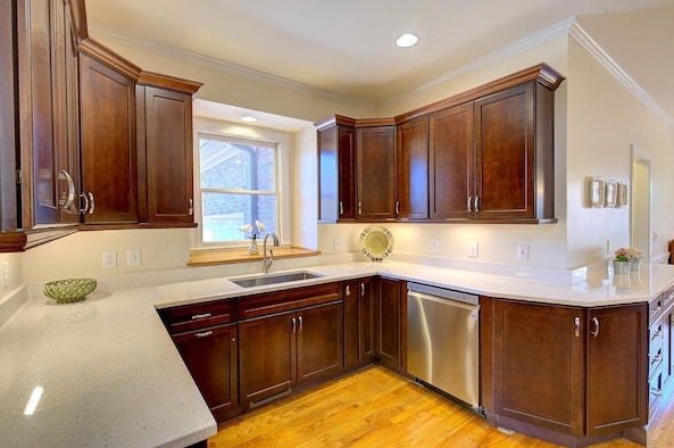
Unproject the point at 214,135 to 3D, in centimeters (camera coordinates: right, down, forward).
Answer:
(-119, -85, 309)

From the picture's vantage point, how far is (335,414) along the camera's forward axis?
2.30 meters

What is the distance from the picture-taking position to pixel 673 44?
265cm

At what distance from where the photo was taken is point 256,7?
2057mm

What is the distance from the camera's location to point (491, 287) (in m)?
2.28

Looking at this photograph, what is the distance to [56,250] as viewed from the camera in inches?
81.6

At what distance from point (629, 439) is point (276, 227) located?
3.14m

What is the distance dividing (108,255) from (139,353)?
1.37 metres

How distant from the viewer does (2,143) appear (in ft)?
1.99

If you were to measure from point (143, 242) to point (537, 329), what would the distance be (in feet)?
9.04

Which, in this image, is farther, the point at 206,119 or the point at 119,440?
the point at 206,119

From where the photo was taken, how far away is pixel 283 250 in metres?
3.36

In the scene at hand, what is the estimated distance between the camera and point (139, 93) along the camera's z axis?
206cm

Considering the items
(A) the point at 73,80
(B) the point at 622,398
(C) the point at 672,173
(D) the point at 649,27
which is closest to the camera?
(A) the point at 73,80

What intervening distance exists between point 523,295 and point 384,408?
1.26 m

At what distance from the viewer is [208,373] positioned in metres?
2.08

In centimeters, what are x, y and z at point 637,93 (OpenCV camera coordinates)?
(316, -137, 352)

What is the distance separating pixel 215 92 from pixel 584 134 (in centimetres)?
297

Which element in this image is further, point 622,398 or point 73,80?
point 622,398

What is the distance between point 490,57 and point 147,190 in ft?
9.34

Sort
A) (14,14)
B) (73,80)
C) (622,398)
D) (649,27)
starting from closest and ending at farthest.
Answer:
(14,14), (73,80), (622,398), (649,27)

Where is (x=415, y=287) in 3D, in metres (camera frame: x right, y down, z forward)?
(0.63, 0.51, 2.63)

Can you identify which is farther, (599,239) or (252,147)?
(252,147)
